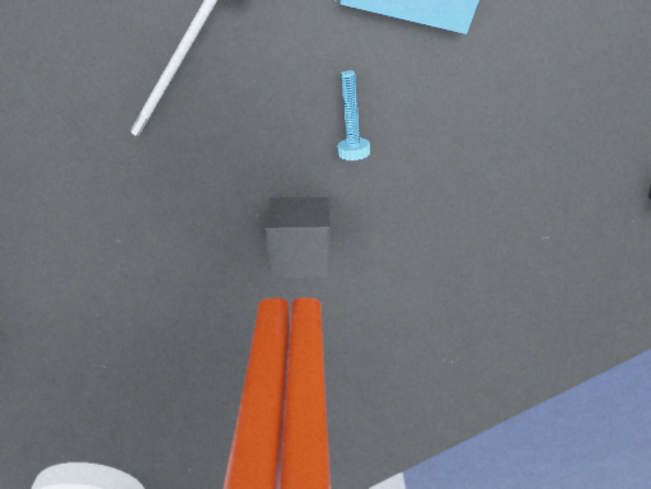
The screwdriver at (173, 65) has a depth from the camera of 7.2 inches.
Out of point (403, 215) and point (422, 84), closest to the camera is point (422, 84).
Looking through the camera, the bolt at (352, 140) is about 8.1 inches away.
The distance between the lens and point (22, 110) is 8.0 inches.
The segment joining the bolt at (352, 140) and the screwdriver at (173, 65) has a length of 3.1 inches.
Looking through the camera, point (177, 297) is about 10.6 inches away.
